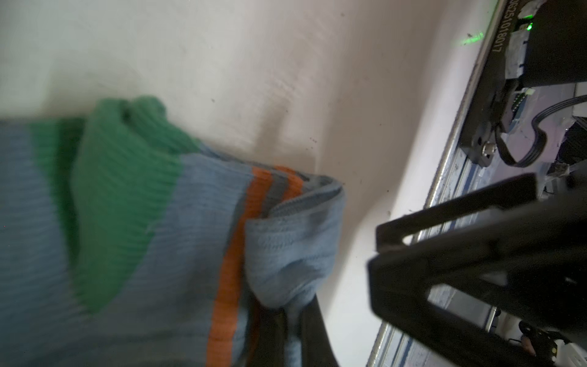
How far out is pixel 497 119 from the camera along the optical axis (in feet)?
0.606

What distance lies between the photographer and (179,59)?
0.062 m

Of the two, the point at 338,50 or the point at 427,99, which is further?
the point at 427,99

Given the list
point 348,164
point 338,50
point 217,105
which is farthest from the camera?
point 348,164

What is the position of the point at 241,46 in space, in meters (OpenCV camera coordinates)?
(-0.018, -0.044, 0.070)

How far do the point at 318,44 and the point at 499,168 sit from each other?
301 mm

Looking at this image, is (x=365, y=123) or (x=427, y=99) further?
(x=427, y=99)

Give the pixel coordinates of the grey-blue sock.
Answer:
(190, 237)

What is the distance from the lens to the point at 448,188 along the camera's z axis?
19.3 centimetres

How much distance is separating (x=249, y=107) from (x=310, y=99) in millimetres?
29

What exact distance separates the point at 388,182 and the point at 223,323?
122 mm

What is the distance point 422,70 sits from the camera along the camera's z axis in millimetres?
134

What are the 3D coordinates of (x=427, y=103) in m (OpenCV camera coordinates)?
(0.096, -0.053, 0.146)

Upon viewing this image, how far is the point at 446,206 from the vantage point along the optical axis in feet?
0.351

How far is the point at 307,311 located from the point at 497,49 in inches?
9.82

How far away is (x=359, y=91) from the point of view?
10.6 cm

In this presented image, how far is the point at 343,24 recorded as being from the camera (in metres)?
0.092

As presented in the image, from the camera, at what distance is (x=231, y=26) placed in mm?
67
